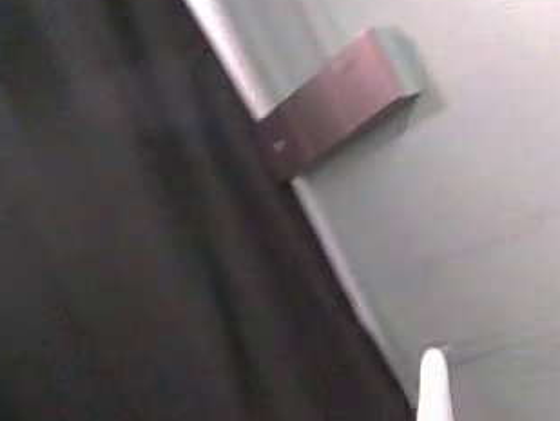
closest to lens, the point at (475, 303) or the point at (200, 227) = the point at (475, 303)
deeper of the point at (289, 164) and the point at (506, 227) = the point at (289, 164)
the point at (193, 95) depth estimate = 0.989 m
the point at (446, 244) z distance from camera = 0.835 m
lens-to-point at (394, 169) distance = 0.862 m
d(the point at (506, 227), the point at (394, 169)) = 0.163 m
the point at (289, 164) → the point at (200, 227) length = 0.144 m
